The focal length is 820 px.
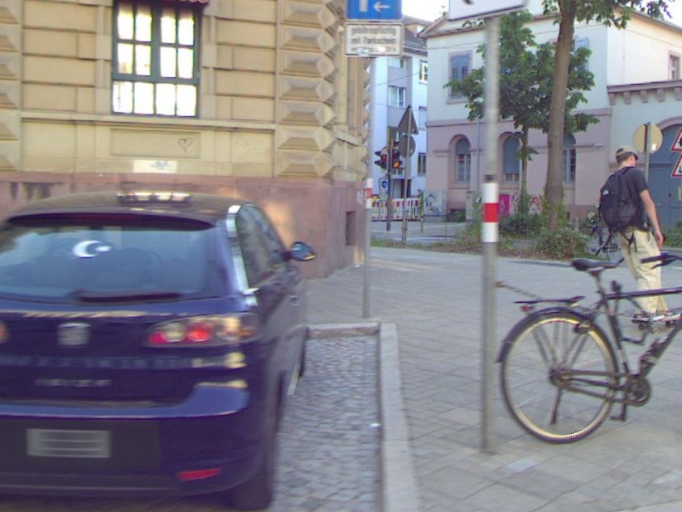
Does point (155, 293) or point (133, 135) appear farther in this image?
point (133, 135)

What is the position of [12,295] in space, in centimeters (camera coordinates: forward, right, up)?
(341, -137, -15)

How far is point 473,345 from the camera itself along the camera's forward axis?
22.1 feet

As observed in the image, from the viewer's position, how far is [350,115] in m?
13.8

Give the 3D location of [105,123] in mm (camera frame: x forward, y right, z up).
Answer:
(10089, -2939, 1592)

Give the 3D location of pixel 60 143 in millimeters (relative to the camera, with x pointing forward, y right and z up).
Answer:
(9937, -3455, 1334)

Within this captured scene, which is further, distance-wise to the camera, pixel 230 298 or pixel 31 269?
pixel 31 269

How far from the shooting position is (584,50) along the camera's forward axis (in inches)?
1294

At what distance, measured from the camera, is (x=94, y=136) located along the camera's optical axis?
1003cm

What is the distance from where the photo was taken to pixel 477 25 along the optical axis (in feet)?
13.8

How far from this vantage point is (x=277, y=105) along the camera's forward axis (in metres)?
10.9

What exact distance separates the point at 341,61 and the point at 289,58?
2238 mm

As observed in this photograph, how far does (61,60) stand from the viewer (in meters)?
9.82

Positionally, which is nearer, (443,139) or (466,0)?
(466,0)

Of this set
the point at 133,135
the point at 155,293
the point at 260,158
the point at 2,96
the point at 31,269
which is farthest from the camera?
the point at 260,158

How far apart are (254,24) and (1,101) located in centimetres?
334

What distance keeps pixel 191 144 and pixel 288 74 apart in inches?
62.2

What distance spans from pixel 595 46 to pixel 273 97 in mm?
25207

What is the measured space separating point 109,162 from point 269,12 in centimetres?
289

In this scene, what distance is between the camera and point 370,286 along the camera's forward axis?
9.60 metres

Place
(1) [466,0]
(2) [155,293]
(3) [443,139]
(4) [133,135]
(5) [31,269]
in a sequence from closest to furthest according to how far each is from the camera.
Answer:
(2) [155,293]
(5) [31,269]
(1) [466,0]
(4) [133,135]
(3) [443,139]

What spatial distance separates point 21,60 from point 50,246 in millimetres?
6637

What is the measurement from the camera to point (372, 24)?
26.4 feet
